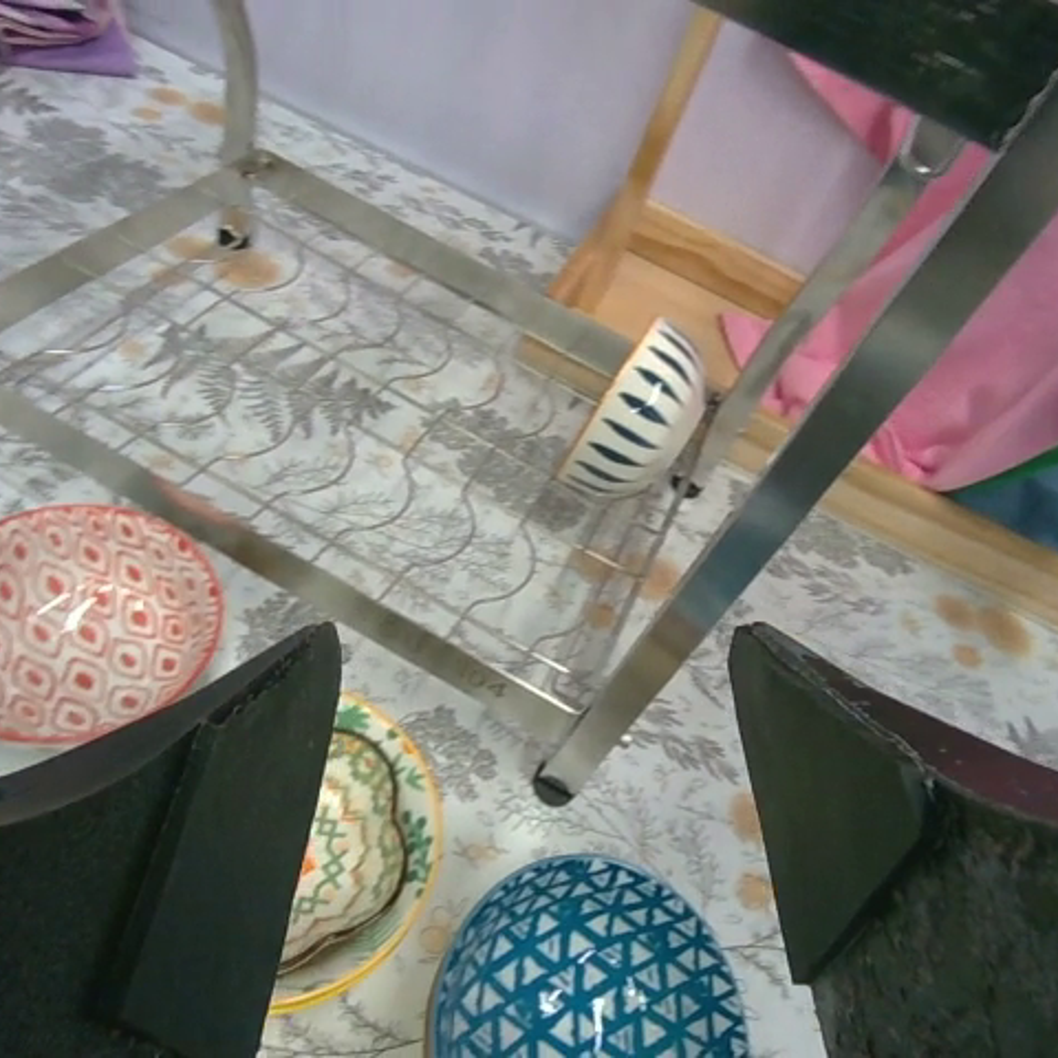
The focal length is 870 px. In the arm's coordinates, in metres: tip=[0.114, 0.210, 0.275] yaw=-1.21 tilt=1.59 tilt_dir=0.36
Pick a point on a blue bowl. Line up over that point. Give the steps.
Blue bowl: pixel (587, 970)
Spot straight below the gripper: (371, 959)
Error right in the picture ≈ 0.082 m
Error up in the picture ≈ 0.004 m
Picture right, in the arm's axes = (cos(yaw), sin(yaw)) = (cos(-1.21), sin(-1.21)) = (0.353, -0.936)
Picture up, in the arm's axes = (-sin(yaw), cos(yaw)) = (0.936, 0.353)
Move = error right × picture right + error up × picture up = 0.082 × (0.353, -0.936) + 0.004 × (0.936, 0.353) = (0.033, -0.075) m
Goal = tip + move = (0.114, 0.210) + (0.033, -0.075) = (0.147, 0.135) m
Length of the move = √(0.033² + (-0.075)²) = 0.082 m
Already lined up (within 0.02 m)? 0.082 ≥ 0.02, so no
